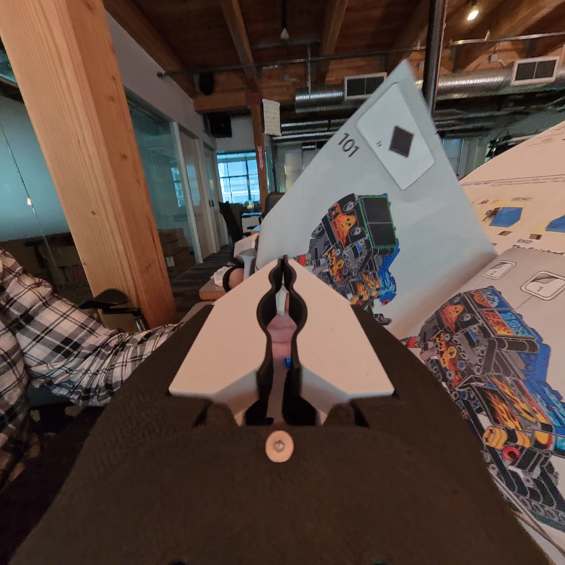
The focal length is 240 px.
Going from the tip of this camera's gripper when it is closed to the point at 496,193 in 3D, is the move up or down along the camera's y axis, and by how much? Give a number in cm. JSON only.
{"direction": "up", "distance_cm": 8.4}

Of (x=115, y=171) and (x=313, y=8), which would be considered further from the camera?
(x=313, y=8)

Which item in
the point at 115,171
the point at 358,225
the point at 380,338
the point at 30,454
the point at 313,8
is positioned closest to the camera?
the point at 380,338

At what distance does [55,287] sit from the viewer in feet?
7.948

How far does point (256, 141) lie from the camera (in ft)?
15.960

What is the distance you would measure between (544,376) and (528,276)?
6.5cm

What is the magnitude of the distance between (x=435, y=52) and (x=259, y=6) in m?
3.639

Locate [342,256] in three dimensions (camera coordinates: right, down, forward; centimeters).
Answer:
(4.1, -1.8, 16.1)

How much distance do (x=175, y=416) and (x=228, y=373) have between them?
0.016 meters

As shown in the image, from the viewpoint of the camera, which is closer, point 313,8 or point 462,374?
point 462,374

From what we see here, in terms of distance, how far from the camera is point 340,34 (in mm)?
3609

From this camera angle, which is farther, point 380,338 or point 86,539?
point 380,338

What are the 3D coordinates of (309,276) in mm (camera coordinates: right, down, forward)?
(13, -3, 113)

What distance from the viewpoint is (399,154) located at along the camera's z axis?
0.142 metres

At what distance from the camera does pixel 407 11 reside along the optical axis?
3.233m

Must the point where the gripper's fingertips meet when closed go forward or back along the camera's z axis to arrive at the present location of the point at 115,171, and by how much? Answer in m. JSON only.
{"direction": "forward", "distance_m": 0.518}

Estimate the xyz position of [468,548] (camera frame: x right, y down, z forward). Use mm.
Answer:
(30, 42, 38)

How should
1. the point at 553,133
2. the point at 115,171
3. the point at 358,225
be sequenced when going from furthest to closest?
the point at 115,171 > the point at 553,133 > the point at 358,225

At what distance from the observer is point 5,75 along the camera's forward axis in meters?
1.606

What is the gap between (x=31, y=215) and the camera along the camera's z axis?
69.01 inches

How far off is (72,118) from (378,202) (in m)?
0.830

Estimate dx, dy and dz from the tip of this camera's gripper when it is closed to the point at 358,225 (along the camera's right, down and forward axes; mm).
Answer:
(50, -23, 3)

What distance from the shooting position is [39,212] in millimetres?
1805

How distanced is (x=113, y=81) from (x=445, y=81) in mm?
5224

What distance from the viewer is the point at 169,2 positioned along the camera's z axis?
2.882 metres

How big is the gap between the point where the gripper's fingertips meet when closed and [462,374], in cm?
14.0

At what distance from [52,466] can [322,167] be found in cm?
48.0
